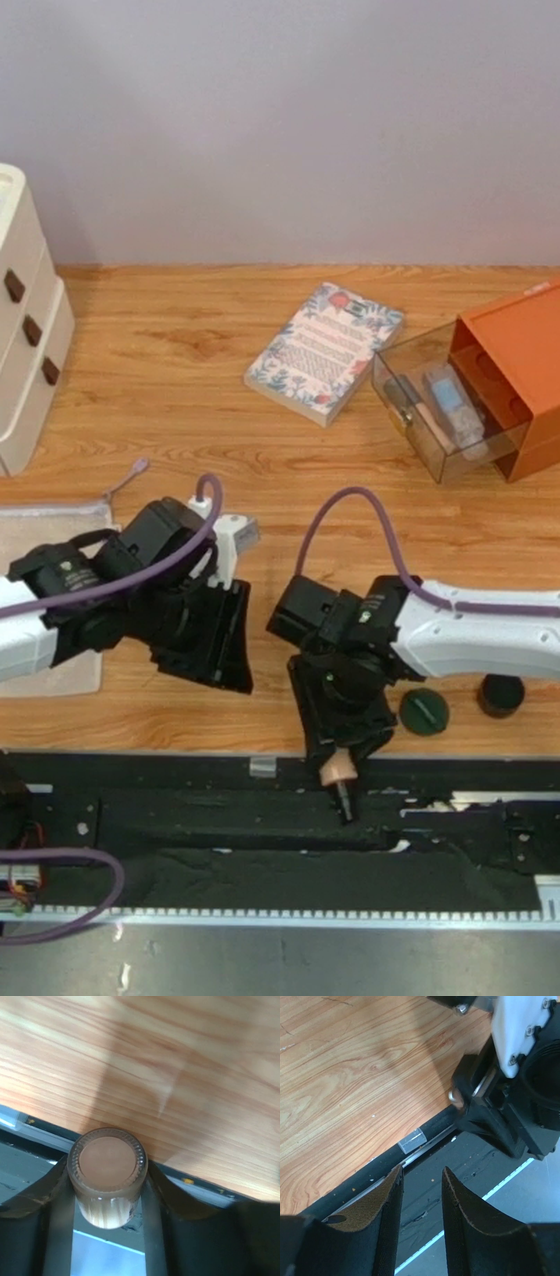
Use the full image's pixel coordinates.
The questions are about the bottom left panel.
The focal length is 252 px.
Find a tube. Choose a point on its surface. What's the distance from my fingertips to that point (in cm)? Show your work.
Where the fingertips would meet: pixel (111, 1163), depth ≈ 14.9 cm
Tube: pixel (107, 1171), depth ≈ 11.4 cm
Forward = object depth - fingertip depth = 11.4 - 14.9 = -3.5 cm
Right of the fingertips ≈ -0.1 cm
Down from the fingertips ≈ -0.1 cm
Straight-line distance = √(forward² + right² + down²) = √((-3.5)² + (-0.1)² + (-0.1)²) = 3.5 cm
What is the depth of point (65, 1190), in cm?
10.2
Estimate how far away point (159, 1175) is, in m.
0.112
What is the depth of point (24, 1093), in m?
0.123
